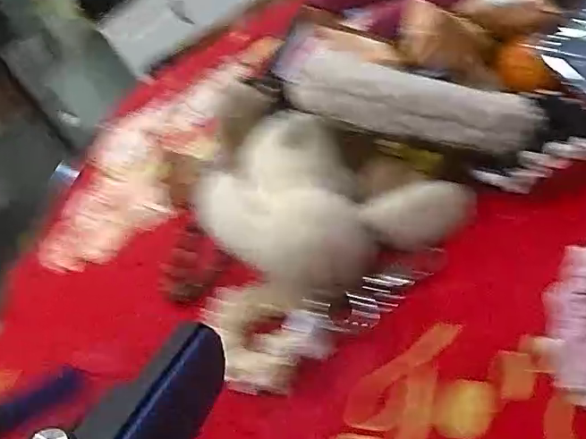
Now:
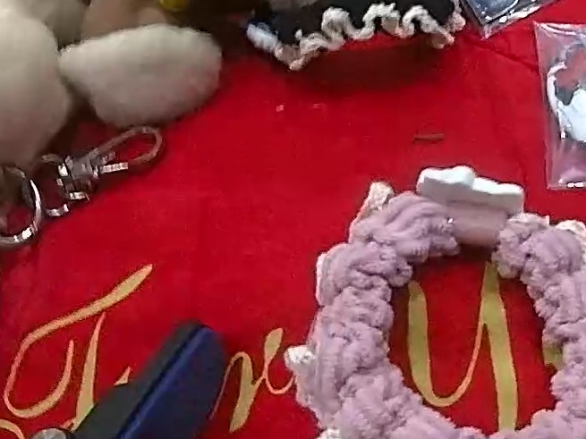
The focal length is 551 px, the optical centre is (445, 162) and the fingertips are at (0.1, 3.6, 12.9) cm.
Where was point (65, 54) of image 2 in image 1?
[362, 211]
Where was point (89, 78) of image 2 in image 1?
[386, 223]
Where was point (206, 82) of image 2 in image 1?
[467, 213]
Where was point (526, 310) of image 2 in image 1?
out of view
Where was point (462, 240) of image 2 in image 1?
out of view
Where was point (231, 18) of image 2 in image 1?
[470, 169]
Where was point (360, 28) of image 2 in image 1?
[550, 159]
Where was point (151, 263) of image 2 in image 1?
[453, 324]
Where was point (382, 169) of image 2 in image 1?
[574, 237]
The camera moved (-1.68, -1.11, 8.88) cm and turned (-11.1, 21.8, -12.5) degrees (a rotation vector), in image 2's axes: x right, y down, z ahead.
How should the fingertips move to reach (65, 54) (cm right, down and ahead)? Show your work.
Match in image 1: (362, 211)
Lens distortion: too large to triangulate
Depth ≈ 13.4 cm
Right of the camera ≈ -11.4 cm
Down from the camera ≈ -3.3 cm
From the fingertips = (right, down, depth) - fingertips = (-11.4, -3.3, 13.4) - (0.1, 3.6, 12.9) = (-11.5, -6.9, 0.5) cm
Between the fingers? no
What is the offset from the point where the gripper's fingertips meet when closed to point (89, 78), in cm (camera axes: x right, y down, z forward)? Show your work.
Match in image 1: (386, 223)
Lens distortion: too large to triangulate
Depth ≈ 13.5 cm
Right of the camera ≈ -10.4 cm
Down from the camera ≈ -2.5 cm
From the fingertips = (right, down, depth) - fingertips = (-10.4, -2.5, 13.5) - (0.1, 3.6, 12.9) = (-10.5, -6.1, 0.6) cm
Between the fingers? no
